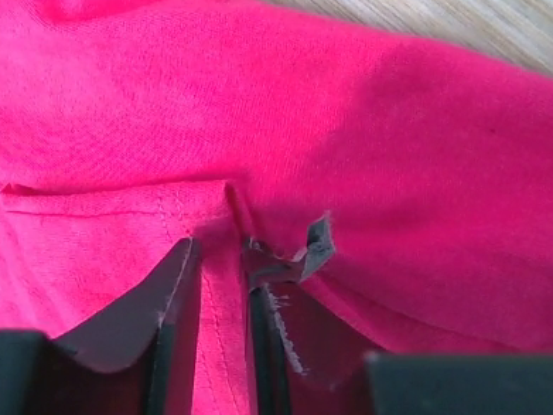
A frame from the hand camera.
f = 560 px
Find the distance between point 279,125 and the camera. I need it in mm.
137
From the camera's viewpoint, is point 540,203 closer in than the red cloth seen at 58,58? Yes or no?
yes
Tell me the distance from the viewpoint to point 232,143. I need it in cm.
14.3
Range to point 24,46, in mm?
155
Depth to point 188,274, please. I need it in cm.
11.4
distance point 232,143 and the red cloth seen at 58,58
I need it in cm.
5.8
